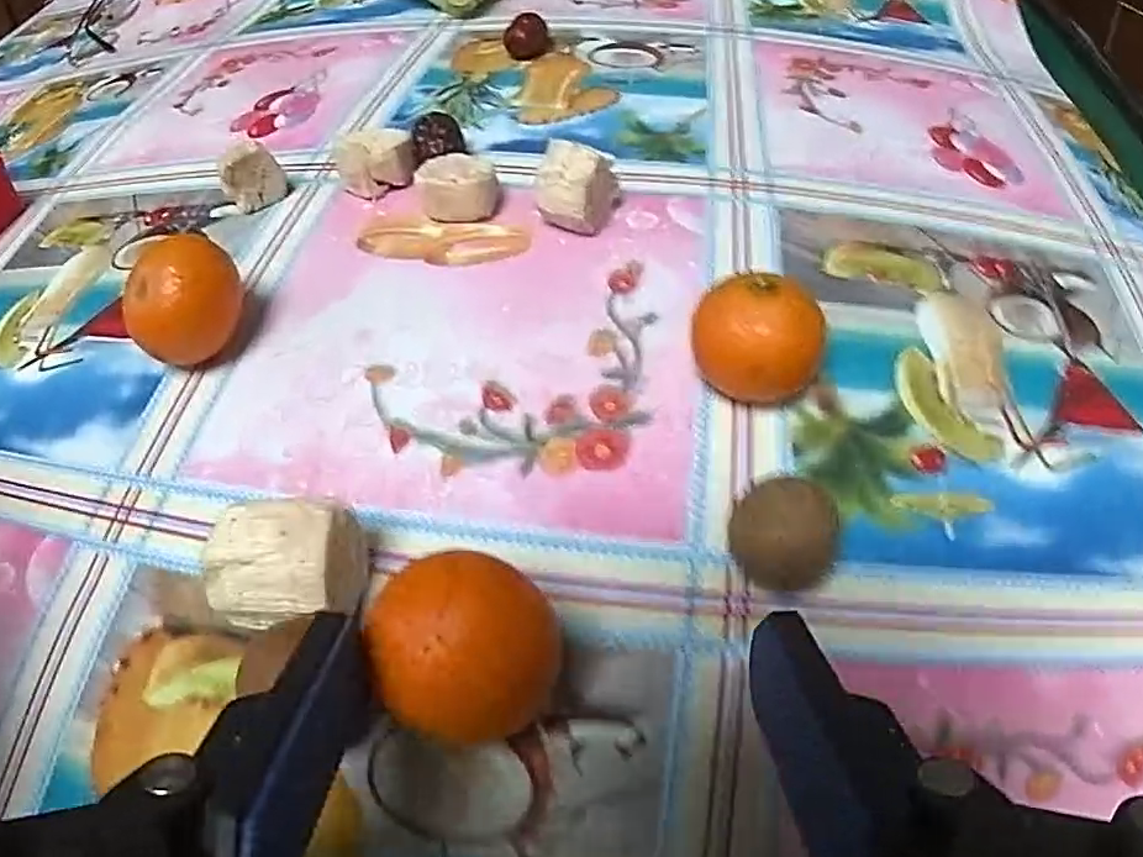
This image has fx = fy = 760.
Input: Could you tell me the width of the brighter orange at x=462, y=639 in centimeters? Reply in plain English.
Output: That'd be about 3 centimetres.
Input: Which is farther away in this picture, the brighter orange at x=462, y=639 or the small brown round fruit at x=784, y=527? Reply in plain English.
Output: The small brown round fruit is deeper.
